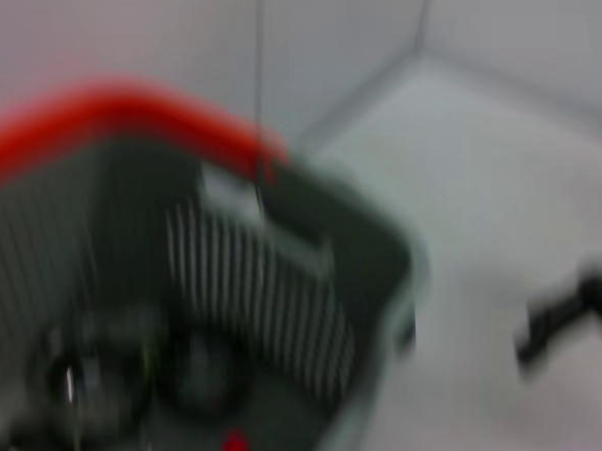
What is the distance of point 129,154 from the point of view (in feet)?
1.454

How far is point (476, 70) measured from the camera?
89.7cm

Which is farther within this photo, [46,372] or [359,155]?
[359,155]

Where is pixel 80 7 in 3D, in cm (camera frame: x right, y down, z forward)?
(-14.0, -13.9, 40.1)

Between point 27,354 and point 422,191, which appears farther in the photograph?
point 422,191

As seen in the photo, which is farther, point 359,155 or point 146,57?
point 359,155

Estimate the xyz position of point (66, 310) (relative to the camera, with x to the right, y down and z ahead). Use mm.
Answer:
(-179, 65, 476)

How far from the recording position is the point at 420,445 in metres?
0.469

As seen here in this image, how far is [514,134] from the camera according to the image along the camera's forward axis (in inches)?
31.69

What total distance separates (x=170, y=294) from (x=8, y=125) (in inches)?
7.44

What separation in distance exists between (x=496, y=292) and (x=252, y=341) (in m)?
0.247

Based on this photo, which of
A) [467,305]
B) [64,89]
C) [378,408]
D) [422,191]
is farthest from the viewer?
[422,191]

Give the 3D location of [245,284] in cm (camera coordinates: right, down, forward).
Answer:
(-4.2, 4.4, 46.3)

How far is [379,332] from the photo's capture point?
29.6cm

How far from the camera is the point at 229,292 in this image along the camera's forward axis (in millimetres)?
477

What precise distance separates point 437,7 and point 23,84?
0.646 m

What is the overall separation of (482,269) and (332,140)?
0.820ft

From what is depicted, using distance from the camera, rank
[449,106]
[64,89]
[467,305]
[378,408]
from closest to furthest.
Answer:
[64,89]
[378,408]
[467,305]
[449,106]

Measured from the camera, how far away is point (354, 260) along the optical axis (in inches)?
14.99

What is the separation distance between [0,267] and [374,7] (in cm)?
52.0

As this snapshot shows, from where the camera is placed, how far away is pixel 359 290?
389 millimetres

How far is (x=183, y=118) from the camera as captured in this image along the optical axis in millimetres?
419

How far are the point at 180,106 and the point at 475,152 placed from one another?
0.452m
